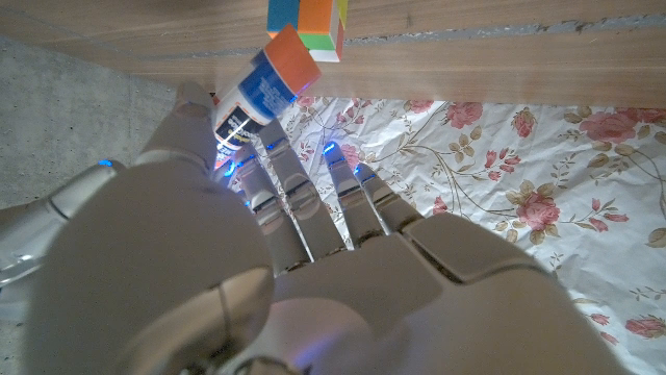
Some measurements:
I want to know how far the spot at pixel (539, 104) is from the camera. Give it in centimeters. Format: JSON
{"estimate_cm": 41}
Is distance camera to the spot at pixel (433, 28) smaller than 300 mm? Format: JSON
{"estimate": true}
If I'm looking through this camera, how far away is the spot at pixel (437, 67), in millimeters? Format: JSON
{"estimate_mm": 316}
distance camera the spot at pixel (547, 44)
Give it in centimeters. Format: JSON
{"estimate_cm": 23}
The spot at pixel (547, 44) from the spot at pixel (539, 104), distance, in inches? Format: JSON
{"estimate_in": 9}
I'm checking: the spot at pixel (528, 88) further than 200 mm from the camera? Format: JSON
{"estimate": true}
